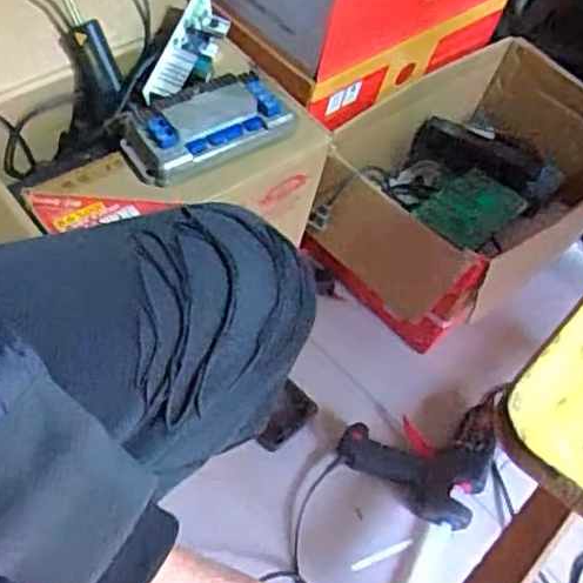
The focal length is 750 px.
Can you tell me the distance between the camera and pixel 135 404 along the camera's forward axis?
384 mm

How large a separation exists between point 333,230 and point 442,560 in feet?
1.274

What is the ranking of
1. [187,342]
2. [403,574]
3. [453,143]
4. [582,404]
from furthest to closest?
1. [453,143]
2. [403,574]
3. [187,342]
4. [582,404]

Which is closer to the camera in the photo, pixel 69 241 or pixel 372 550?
pixel 69 241

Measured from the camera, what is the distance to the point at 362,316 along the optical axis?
3.352ft

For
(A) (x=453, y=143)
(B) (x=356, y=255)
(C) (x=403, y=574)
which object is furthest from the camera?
(A) (x=453, y=143)

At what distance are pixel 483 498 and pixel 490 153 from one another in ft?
1.500

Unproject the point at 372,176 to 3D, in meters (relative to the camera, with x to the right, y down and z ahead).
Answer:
(0.090, -0.133, 0.891)

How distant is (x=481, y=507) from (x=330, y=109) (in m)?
0.492

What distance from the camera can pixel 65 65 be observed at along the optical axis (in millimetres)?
790

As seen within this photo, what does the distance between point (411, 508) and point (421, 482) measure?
3.1 centimetres

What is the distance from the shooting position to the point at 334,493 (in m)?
0.878

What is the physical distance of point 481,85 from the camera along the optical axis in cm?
114.8

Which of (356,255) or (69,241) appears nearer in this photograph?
(69,241)

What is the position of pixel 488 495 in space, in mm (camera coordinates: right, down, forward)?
(221, 233, 907)

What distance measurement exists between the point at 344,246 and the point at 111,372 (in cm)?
57.4

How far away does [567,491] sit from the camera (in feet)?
1.045

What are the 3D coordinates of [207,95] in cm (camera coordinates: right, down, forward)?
(-8.5, -19.7, 75.3)

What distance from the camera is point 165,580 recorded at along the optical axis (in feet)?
1.049

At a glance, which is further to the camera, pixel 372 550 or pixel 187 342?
pixel 372 550

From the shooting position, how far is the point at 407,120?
3.439ft

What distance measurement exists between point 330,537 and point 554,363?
1.826ft

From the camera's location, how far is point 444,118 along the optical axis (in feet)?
3.593
